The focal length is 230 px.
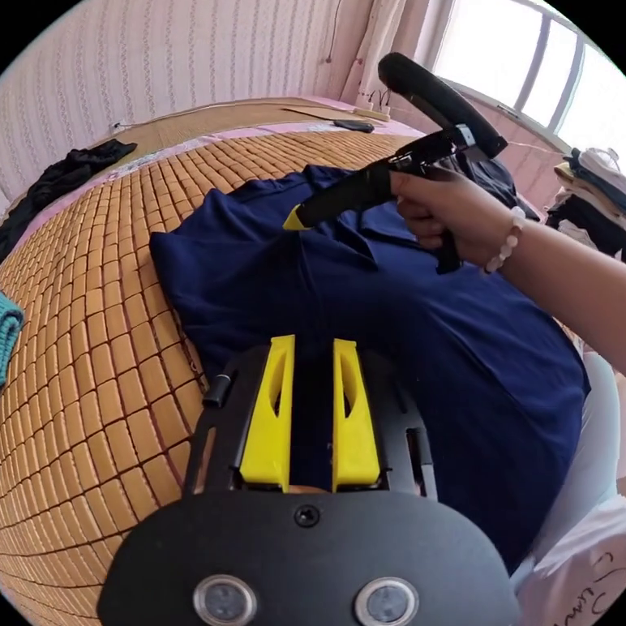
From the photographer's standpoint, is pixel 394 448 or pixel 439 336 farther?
pixel 439 336

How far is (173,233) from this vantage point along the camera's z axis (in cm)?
24.8

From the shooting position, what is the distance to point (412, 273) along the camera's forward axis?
10.06 inches

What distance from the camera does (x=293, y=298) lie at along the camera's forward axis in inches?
8.52

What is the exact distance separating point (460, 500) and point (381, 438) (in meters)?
0.158

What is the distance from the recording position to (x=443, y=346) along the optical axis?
204mm

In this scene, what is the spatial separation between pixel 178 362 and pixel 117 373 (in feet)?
0.212

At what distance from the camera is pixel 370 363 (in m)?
0.099

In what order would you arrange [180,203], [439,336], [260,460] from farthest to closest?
1. [180,203]
2. [439,336]
3. [260,460]

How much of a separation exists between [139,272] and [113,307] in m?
0.053

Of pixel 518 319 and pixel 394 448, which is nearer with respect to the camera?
pixel 394 448

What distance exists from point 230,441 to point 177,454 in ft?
0.377

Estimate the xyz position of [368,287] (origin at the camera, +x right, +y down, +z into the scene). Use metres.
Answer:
(0.058, -0.027, 0.235)

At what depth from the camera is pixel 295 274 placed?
234mm

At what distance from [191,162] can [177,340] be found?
454 millimetres

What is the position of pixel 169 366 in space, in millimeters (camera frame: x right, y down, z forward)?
(-123, 43, 169)

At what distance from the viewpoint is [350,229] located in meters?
0.283

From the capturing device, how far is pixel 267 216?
0.947 feet

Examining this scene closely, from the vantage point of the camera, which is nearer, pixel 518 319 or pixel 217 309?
pixel 217 309

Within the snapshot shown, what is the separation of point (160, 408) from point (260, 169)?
41.5 cm

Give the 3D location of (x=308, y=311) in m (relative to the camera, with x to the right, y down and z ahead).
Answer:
(-0.004, -0.001, 0.210)

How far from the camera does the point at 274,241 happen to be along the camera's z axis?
255mm

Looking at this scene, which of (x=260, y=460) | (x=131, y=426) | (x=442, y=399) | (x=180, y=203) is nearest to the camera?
(x=260, y=460)
